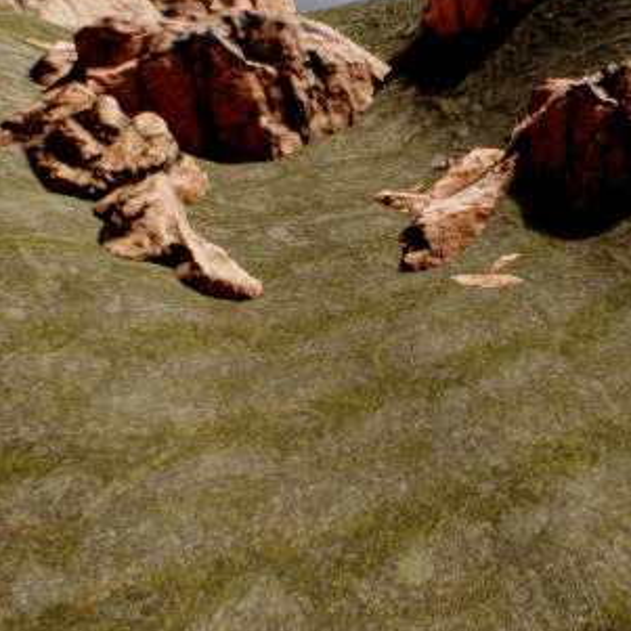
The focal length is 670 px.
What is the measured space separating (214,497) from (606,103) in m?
13.9

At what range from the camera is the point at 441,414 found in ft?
42.9

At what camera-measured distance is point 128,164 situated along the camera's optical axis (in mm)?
21479

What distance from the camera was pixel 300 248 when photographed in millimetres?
19732

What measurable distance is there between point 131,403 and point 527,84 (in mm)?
17313

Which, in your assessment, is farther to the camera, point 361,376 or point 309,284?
point 309,284

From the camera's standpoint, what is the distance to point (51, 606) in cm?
1147

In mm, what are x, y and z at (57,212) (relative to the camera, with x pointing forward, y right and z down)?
(19793, -6897, -2948)

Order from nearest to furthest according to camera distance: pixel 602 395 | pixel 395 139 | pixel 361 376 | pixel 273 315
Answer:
pixel 602 395, pixel 361 376, pixel 273 315, pixel 395 139

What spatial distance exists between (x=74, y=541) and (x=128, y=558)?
1.04 m

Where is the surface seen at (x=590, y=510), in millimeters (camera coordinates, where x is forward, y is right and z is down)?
(10471, 4407, 3092)

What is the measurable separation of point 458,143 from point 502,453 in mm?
14209

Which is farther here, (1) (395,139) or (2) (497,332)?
(1) (395,139)

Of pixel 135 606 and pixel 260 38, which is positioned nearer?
pixel 135 606

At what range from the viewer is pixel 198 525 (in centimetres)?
1220

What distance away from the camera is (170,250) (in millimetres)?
18962

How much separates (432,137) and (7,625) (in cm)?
1895

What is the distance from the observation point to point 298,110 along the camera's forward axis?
87.4ft

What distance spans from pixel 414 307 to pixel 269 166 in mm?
11410

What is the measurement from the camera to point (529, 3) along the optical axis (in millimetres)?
26341

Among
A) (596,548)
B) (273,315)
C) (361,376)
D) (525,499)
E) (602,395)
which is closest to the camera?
(596,548)

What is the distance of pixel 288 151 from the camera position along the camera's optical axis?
86.2ft

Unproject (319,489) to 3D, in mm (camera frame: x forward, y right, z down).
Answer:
(12397, 177, 3011)
